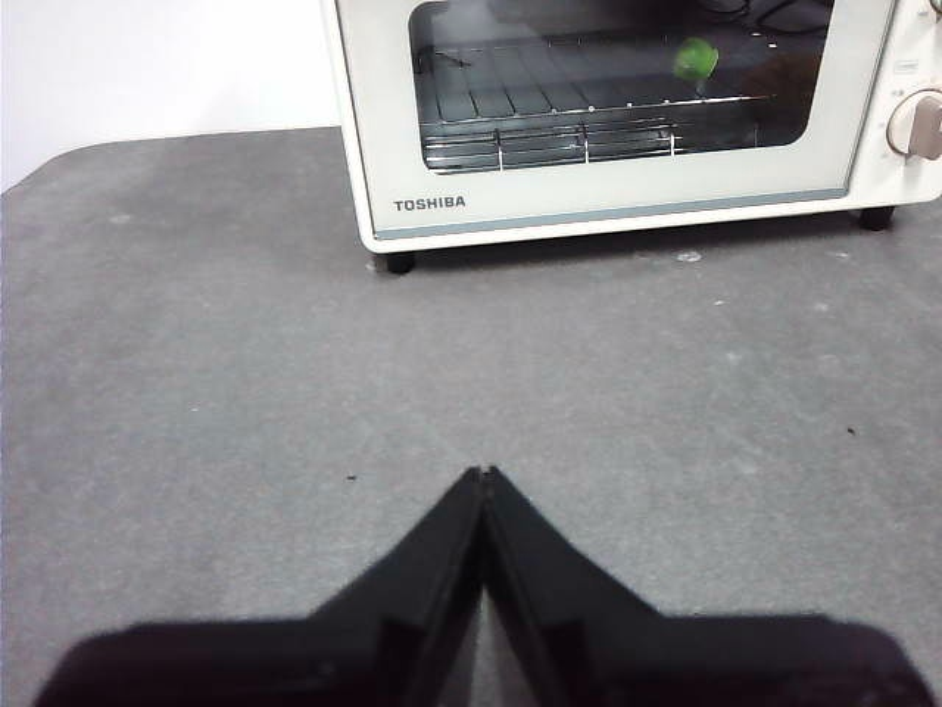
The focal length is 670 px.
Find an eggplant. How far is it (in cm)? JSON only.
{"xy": [693, 58], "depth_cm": 36.5}
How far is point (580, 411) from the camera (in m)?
0.31
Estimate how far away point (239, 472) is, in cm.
29.4
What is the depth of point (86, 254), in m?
0.49
